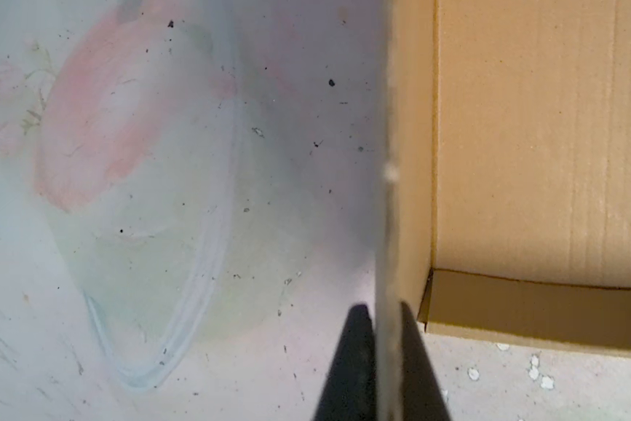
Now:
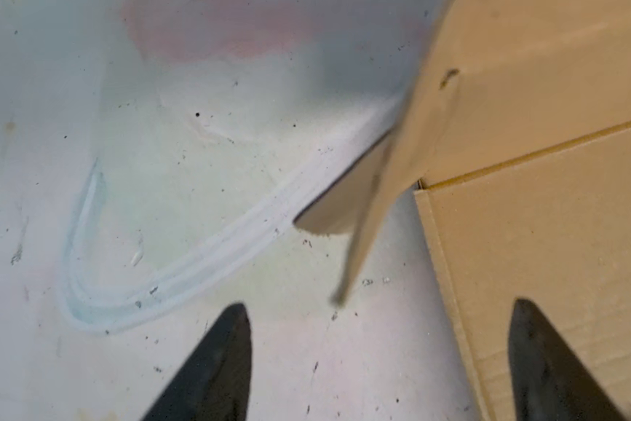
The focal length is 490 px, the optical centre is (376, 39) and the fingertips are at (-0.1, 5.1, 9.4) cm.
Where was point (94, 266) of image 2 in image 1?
[124, 353]
